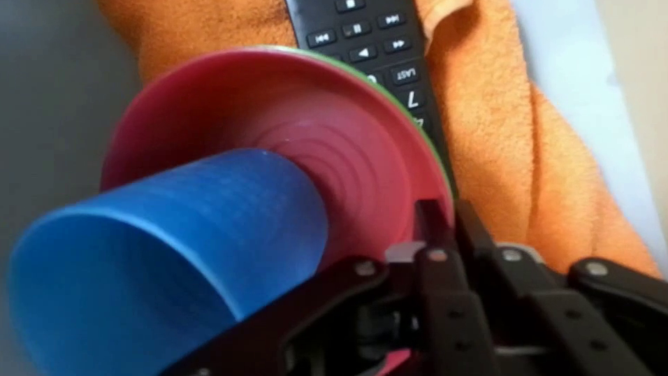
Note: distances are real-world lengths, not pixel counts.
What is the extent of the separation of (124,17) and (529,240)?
20.9 centimetres

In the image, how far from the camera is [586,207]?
24.7 cm

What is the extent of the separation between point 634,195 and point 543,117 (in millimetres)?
76

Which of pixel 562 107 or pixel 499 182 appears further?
pixel 562 107

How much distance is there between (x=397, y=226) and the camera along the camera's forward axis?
0.612ft

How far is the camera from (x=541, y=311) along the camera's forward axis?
0.097 m

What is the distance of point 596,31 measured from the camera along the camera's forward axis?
0.844 ft

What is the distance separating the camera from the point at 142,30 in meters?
0.209

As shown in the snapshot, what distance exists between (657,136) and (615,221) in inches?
1.85

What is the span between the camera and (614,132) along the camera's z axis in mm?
266

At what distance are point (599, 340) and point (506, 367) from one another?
1.7cm

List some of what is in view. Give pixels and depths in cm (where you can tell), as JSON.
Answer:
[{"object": "orange towel", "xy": [498, 149], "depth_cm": 22.9}, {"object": "black remote", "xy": [351, 9], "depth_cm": 20.4}, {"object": "blue cup", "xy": [253, 227]}, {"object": "red bowl", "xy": [351, 171], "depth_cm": 18.7}]

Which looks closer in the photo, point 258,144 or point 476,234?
point 476,234

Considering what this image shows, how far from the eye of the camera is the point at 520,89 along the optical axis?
8.91 inches

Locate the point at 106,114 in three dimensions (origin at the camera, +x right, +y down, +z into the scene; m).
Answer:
(-0.105, -0.034, 0.241)

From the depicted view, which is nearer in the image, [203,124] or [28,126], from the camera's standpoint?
[203,124]

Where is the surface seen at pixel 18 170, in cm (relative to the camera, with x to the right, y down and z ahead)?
(-14.6, -0.8, 24.2)

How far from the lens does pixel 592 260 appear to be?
0.401 ft
